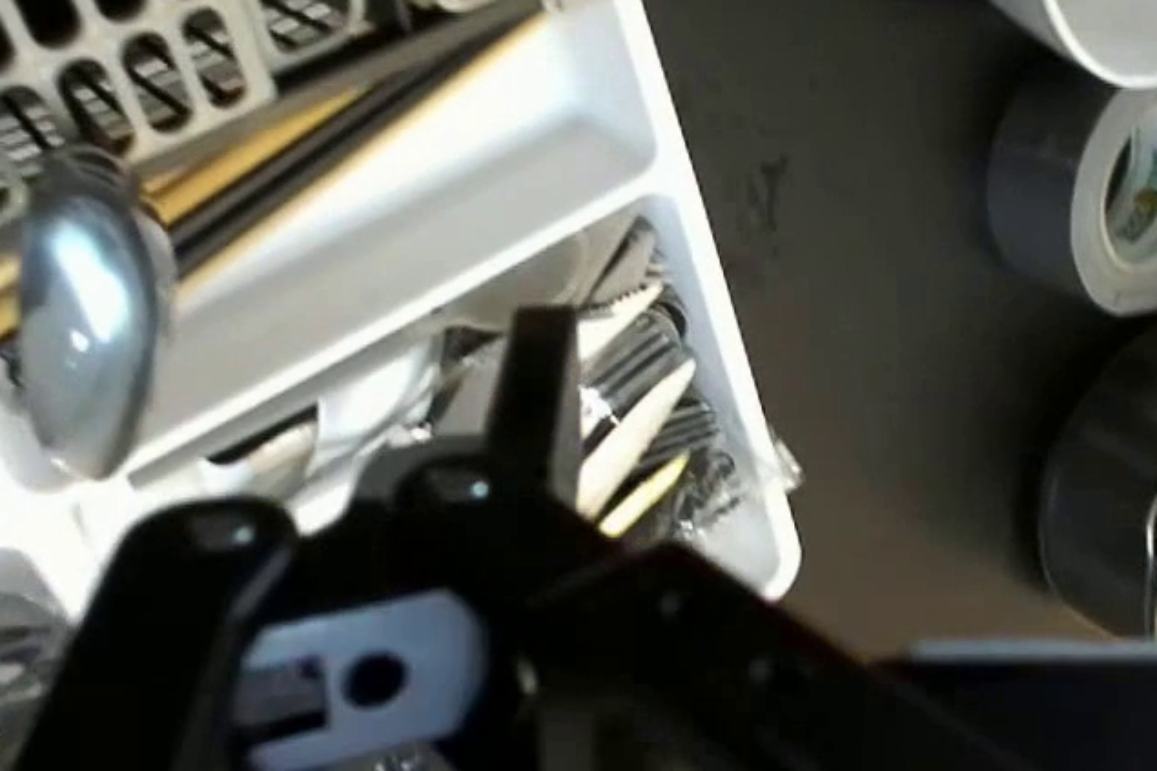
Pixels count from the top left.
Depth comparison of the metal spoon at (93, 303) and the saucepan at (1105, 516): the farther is the saucepan.
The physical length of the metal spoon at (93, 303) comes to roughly 59 mm.
